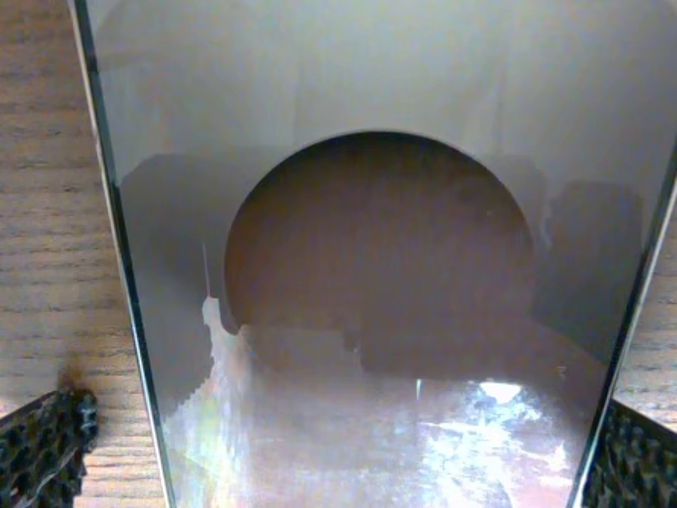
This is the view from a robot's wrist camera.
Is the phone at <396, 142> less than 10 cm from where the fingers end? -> Yep.
